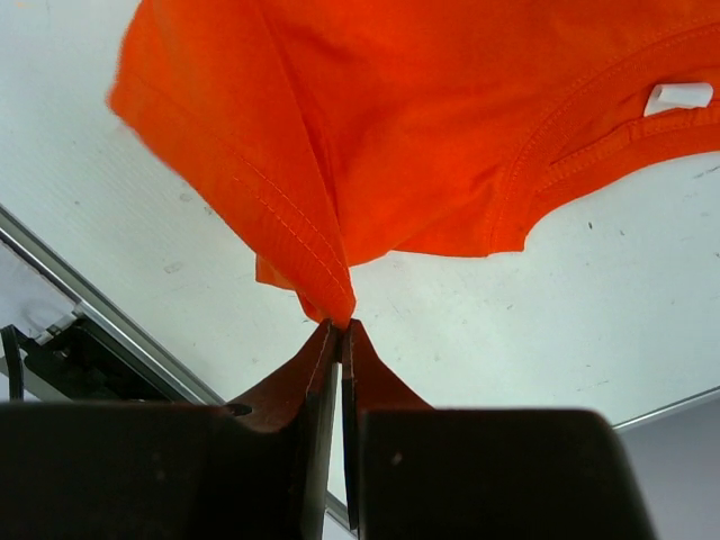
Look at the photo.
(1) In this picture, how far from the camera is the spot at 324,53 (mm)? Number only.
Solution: 219
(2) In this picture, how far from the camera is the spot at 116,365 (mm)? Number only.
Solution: 340
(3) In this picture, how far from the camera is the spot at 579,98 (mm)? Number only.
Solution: 226
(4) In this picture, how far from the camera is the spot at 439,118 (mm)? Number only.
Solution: 231
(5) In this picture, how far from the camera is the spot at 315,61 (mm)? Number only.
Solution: 220
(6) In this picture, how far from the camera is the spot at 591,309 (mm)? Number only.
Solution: 305
